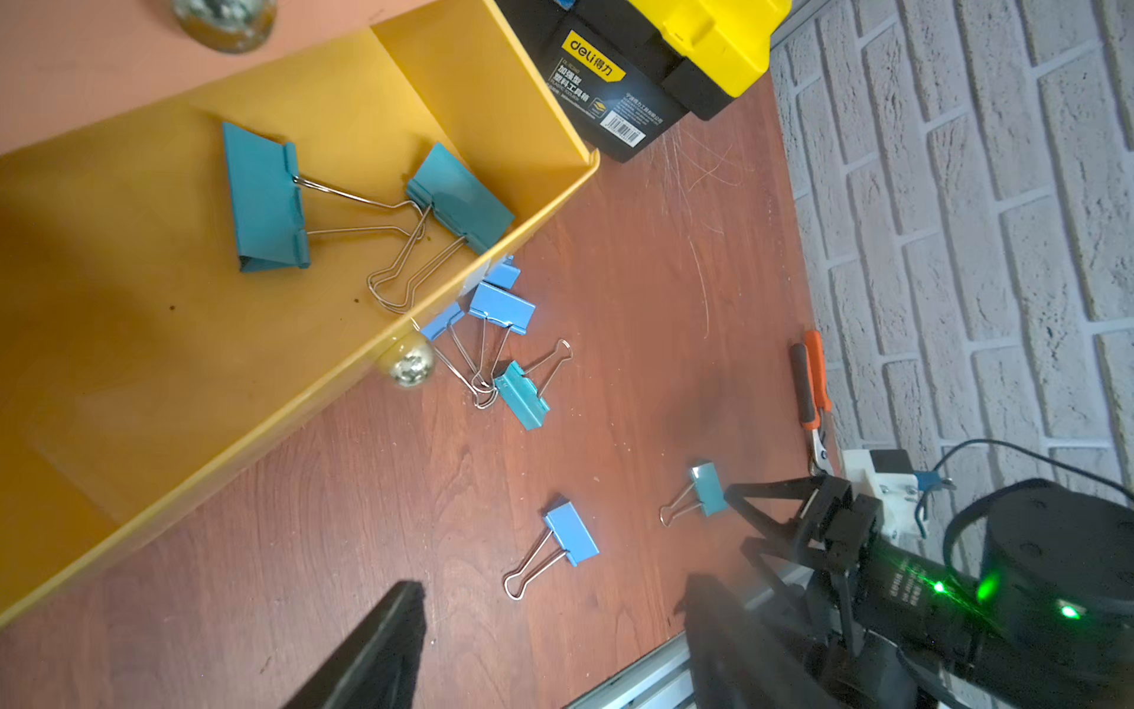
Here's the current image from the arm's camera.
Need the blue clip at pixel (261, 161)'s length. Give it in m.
0.054 meters.

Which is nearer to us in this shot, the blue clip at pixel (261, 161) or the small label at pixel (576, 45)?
The blue clip.

